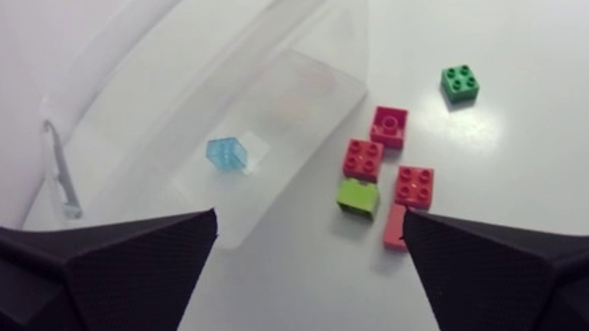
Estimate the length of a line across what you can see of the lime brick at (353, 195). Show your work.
Actual size ≈ 3.4 cm
Opposite edges: (338, 192), (379, 202)
Size in pixels = sqrt((379 - 338)^2 + (202 - 192)^2) = 42 px
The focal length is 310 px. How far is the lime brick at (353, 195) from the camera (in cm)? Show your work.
Distance from the camera = focal length * actual size / size in pixels = 310 * 3.4 / 42 = 25.1 cm
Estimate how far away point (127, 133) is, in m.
0.28
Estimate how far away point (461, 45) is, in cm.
32.1
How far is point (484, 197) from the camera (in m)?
0.24
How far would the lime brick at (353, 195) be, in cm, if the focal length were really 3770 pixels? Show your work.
Distance from the camera = focal length * actual size / size in pixels = 3770 * 3.4 / 42 = 305.2 cm
